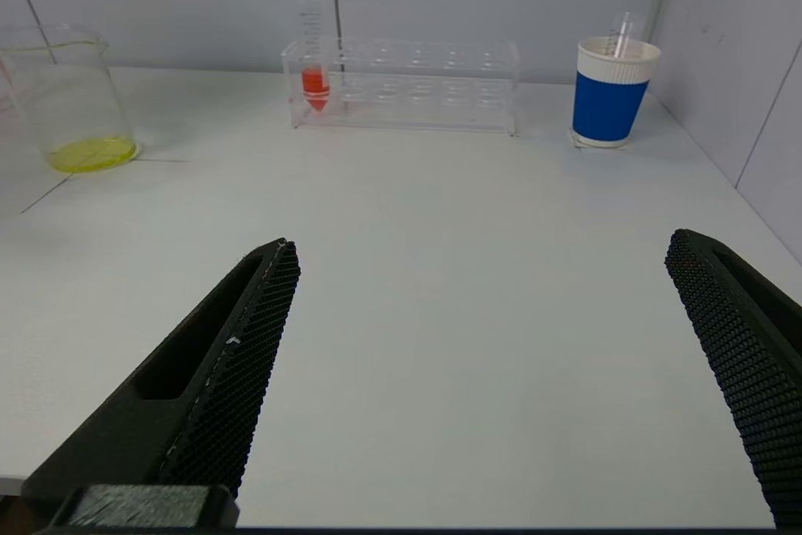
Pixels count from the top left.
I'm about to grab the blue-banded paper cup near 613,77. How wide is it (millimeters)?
63 millimetres.

